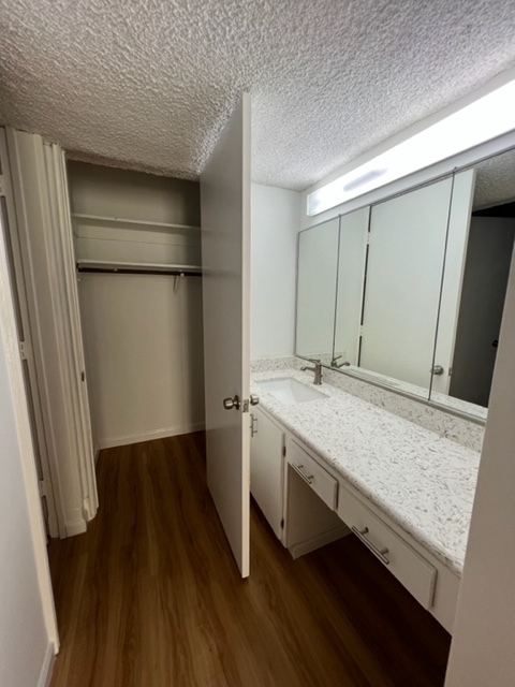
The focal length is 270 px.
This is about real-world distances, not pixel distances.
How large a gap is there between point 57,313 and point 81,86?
1002 millimetres

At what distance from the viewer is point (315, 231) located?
6.67 ft

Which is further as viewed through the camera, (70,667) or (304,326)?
(304,326)

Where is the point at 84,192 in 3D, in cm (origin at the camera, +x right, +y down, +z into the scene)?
(-138, -120, 217)

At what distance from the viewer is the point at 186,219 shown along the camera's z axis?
2496 mm

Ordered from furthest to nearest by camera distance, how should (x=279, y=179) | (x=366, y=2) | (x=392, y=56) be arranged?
(x=279, y=179) → (x=392, y=56) → (x=366, y=2)

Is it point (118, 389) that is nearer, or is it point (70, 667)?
point (70, 667)

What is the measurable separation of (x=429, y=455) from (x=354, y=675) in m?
0.85

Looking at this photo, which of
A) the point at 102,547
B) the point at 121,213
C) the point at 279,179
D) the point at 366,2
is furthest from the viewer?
the point at 121,213

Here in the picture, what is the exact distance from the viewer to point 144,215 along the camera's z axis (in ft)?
7.77

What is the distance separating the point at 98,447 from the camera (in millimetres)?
2373

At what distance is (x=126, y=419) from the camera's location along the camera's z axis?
251 cm

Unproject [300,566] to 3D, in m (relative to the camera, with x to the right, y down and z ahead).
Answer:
(0.23, 1.17, 1.43)

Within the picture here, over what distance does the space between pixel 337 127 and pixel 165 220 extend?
5.42ft

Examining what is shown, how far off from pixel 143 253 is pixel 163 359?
959 mm

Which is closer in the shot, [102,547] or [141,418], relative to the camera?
[102,547]

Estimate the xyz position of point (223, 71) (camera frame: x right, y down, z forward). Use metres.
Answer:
(-0.12, -0.95, 0.95)

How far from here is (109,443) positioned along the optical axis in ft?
8.09

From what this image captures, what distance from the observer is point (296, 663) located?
104cm

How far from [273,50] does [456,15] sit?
1.70ft

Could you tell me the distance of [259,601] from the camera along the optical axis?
125 centimetres

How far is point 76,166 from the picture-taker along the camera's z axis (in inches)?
82.2

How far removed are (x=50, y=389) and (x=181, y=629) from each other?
1292 millimetres
